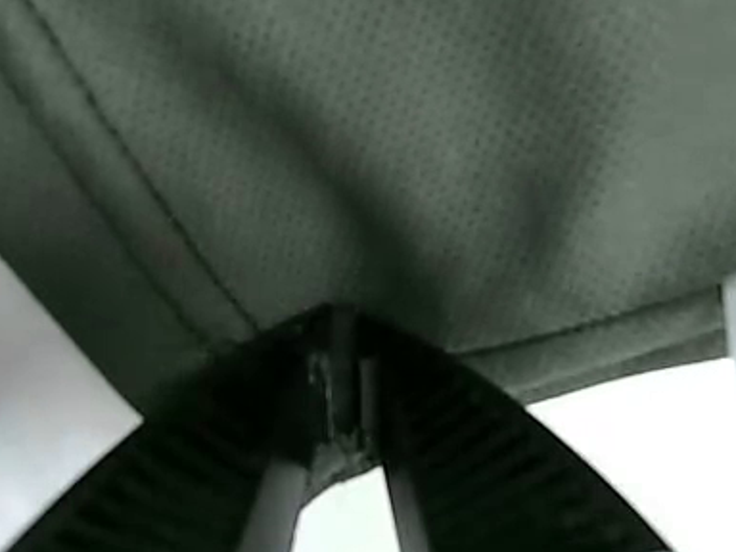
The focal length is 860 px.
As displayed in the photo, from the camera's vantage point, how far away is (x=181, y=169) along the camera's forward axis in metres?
0.139

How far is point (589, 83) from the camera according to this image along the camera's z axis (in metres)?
0.122

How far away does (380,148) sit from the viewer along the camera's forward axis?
0.428ft

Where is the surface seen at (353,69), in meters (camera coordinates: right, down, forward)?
(-0.002, -0.030, 0.125)

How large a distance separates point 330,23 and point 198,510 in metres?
0.068

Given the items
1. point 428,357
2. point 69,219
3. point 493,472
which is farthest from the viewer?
point 69,219

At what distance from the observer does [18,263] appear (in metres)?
0.154

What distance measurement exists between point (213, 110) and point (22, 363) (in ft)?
0.228

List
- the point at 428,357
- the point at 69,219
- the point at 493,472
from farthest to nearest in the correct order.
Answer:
the point at 69,219 > the point at 428,357 > the point at 493,472

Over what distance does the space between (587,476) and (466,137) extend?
55 millimetres

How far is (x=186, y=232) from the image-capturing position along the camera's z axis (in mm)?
147

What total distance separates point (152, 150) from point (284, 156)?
0.068ft

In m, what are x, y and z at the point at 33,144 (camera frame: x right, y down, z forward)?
(-0.053, -0.021, 0.139)

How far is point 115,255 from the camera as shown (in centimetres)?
15.2

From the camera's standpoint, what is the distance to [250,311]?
0.509ft

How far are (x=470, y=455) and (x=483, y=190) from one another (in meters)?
0.047

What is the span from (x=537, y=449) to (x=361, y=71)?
0.059 meters

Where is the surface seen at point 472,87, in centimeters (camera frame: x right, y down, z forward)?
(1.5, -2.8, 12.5)

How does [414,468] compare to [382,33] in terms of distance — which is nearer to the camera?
[414,468]

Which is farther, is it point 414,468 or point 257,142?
point 257,142

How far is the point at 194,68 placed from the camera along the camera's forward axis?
12.7 centimetres

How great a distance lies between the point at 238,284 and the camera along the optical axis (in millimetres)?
153

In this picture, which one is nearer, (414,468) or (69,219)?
(414,468)
